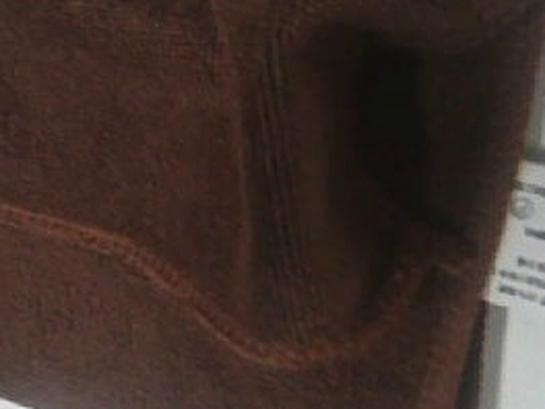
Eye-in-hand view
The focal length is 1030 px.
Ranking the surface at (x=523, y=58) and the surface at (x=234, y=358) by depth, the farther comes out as the surface at (x=234, y=358).
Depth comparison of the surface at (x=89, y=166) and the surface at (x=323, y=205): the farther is the surface at (x=89, y=166).
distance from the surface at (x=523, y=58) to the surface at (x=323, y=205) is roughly 1.6 inches
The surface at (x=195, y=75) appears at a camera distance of 7.4 inches.
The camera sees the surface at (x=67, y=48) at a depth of 7.9 inches.
